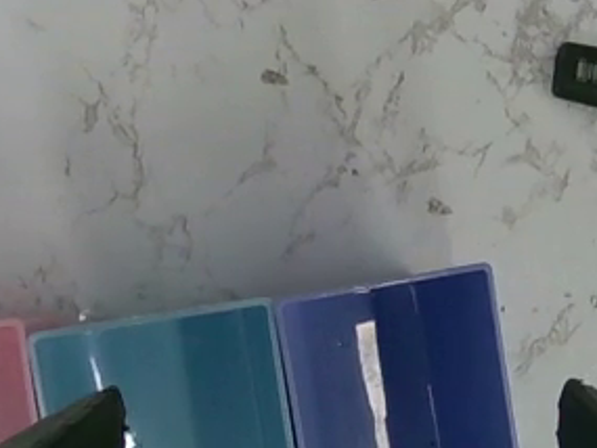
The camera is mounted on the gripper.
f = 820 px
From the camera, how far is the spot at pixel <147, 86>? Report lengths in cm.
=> Roughly 33.0 cm
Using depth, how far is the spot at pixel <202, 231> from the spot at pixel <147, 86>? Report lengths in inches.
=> Roughly 2.4 in
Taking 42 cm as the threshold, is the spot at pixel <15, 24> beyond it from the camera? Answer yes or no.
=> No
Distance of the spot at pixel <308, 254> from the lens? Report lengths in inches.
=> Roughly 13.1 in
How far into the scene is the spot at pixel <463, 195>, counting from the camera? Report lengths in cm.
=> Roughly 34.5 cm
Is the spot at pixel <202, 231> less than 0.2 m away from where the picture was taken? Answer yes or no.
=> No
